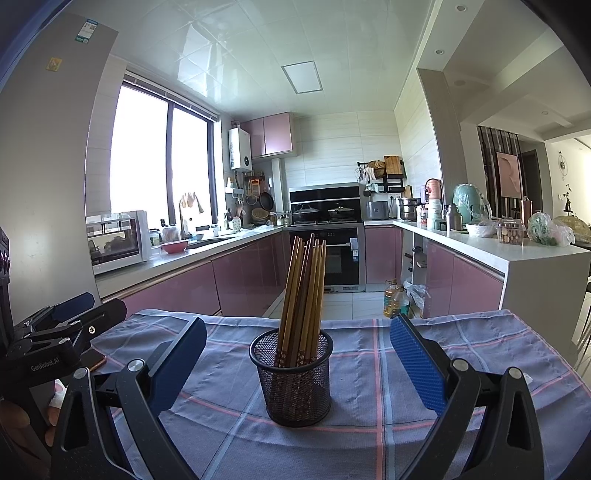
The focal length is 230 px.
Is a checked cloth in the frame? (yes/no)
yes
